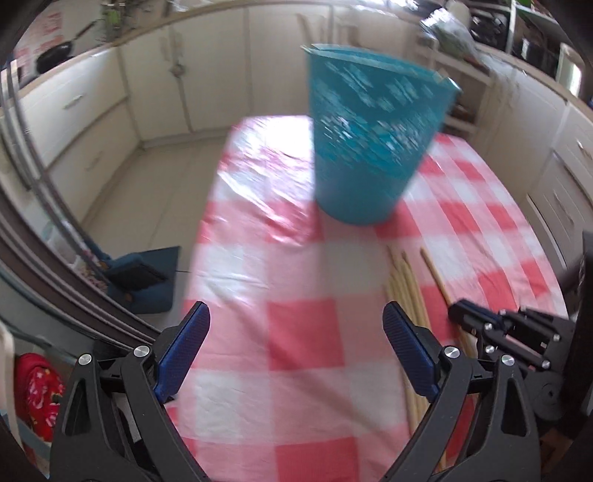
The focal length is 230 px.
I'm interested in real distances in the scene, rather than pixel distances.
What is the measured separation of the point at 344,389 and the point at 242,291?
0.110 meters

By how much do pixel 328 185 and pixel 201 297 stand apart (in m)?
0.149

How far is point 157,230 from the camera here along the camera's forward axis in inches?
30.09

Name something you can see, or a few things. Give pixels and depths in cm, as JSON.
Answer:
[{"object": "single stick", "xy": [436, 271], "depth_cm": 19.3}, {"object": "basket", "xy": [371, 122], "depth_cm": 13.3}]

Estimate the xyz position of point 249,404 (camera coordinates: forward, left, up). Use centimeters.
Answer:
(12.4, 3.1, -11.1)

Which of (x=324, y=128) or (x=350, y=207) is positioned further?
(x=350, y=207)

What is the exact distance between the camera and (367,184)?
180 mm

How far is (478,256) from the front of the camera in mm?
203

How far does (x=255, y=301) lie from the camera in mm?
174

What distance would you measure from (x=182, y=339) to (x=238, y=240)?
0.447 ft

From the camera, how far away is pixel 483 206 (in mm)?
255

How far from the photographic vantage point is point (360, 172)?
0.565 feet

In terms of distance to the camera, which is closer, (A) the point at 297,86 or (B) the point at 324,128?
(B) the point at 324,128

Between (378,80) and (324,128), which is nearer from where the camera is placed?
(378,80)

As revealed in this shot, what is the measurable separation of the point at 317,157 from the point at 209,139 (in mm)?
1181

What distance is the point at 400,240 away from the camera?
21.7 cm

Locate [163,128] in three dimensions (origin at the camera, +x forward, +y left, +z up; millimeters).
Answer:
(1044, 762, 648)

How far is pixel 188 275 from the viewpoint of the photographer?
0.658 metres
